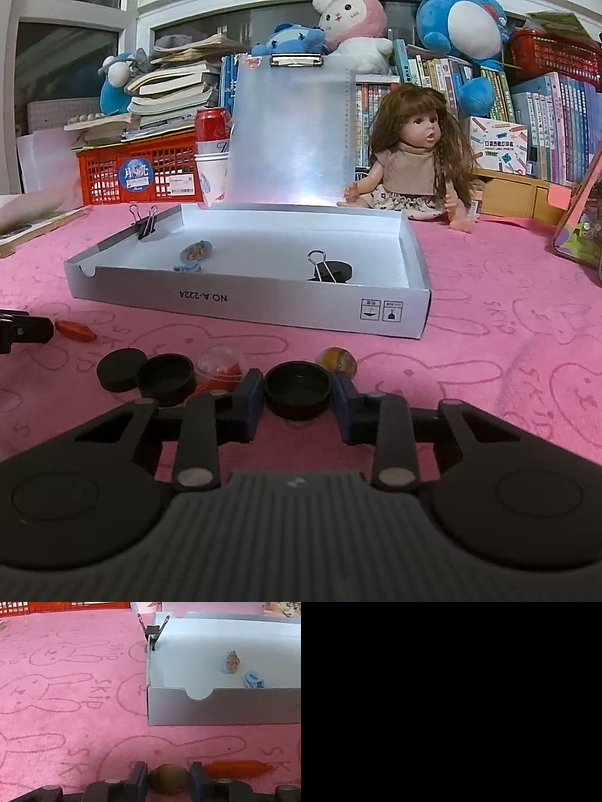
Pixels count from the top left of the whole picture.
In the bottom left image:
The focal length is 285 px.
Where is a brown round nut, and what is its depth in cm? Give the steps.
Pixel: (168, 780)
Edge pixels: (168, 763), (168, 795)
Size in the image = 795 - 763 = 32 px
Physical size ≈ 2.0 cm
Depth = focal length × physical size / size in the image = 285 × 2.0 / 32 = 17.8 cm
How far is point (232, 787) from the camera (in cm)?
9.6
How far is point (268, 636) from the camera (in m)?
0.408
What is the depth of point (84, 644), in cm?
38.6
